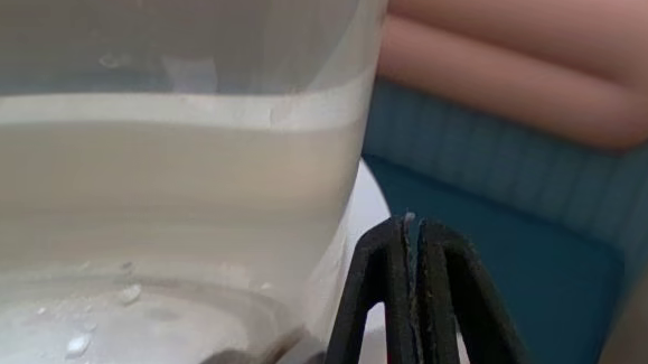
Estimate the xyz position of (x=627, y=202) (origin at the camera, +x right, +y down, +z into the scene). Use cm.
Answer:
(39.2, 2.7, 93.6)

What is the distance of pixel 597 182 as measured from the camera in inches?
36.96

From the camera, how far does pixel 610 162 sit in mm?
916

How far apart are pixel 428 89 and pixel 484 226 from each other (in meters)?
0.215

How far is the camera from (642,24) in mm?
794

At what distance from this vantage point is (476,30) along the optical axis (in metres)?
0.859

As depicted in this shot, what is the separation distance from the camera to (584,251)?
97.4cm

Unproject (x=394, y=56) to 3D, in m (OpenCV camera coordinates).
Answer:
(0.087, -0.150, 0.916)

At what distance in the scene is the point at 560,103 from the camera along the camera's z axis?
0.857 m

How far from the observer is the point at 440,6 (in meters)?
0.860

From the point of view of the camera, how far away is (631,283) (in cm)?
99.2

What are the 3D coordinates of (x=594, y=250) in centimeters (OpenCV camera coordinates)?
(36.7, 9.3, 97.5)

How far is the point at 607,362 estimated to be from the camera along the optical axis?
1108 mm
